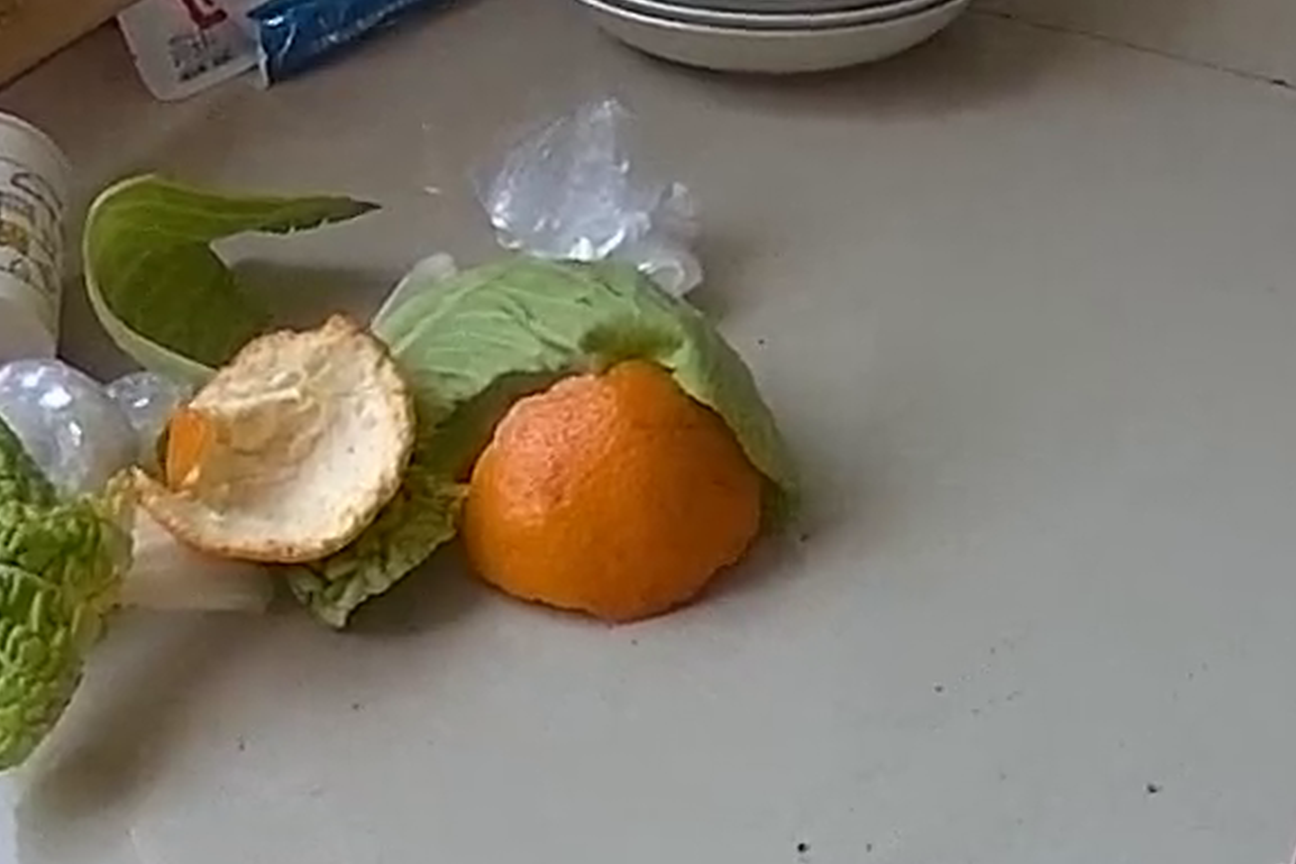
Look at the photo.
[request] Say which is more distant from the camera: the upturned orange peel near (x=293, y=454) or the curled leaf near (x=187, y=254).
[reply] Looks like the curled leaf.
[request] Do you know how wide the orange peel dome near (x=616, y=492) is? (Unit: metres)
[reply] My estimate is 0.064 m.
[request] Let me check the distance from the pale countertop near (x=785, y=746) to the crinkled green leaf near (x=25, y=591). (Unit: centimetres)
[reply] About 17.4 cm.
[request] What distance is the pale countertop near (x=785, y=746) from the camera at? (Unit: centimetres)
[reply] 37.2 cm or so.
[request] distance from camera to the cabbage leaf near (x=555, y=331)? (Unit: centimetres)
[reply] The depth is 39.7 cm.
